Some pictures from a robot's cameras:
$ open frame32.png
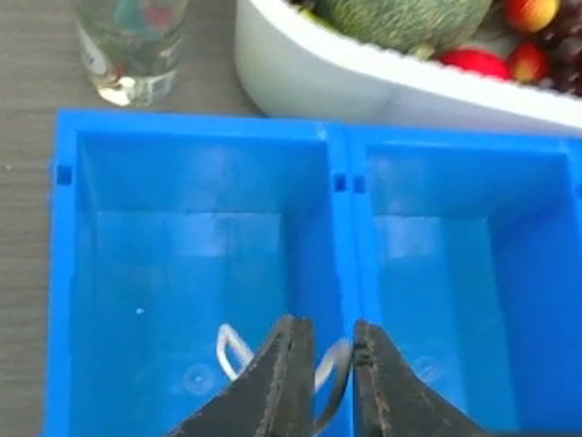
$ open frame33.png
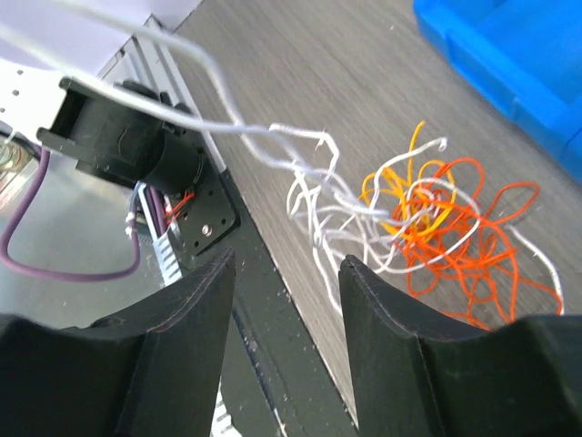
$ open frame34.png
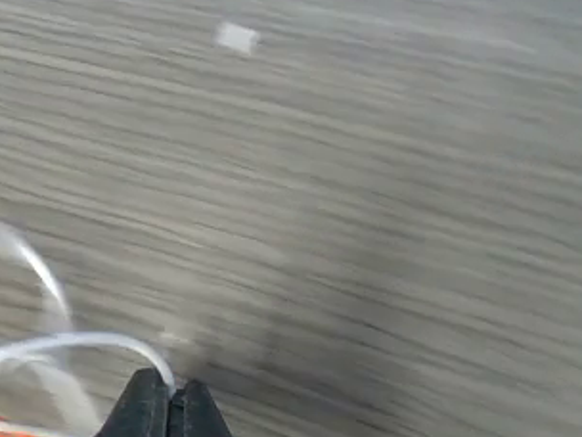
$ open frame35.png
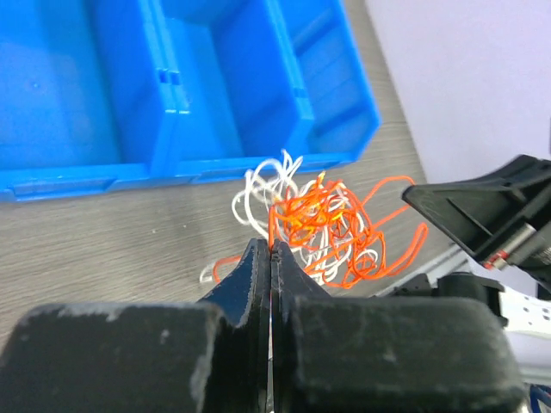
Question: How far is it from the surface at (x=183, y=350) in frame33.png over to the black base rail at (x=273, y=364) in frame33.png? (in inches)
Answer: 9.7 in

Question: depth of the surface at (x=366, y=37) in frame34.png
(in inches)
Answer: 6.0 in

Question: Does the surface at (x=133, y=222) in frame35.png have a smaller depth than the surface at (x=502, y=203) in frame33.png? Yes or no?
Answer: no

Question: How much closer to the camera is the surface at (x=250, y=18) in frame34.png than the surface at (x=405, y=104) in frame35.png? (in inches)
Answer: 24.9 in

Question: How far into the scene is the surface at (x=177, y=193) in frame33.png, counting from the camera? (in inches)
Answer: 15.3 in

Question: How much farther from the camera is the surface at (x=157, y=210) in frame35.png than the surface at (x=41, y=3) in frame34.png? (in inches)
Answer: 7.3 in

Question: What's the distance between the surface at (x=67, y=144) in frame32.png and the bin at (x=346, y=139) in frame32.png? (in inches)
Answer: 5.7 in

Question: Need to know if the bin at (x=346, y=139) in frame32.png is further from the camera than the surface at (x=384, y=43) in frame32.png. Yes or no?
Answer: no

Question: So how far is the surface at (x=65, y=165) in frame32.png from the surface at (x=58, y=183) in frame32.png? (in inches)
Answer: 0.4 in

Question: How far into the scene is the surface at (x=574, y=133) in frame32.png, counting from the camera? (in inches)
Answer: 16.2 in

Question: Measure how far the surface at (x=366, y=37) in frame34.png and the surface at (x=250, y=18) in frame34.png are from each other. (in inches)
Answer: 0.9 in

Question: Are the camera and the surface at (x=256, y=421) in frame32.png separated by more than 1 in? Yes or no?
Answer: yes

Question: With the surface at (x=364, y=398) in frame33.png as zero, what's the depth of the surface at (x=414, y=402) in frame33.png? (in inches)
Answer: -1.3 in

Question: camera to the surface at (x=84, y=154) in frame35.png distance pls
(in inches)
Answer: 12.5 in

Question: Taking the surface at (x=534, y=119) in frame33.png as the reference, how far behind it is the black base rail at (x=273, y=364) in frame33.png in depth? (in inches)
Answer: 3.9 in

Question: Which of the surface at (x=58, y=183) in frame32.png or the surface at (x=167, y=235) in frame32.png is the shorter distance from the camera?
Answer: the surface at (x=58, y=183) in frame32.png

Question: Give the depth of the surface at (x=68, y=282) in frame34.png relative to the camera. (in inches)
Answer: 6.3 in

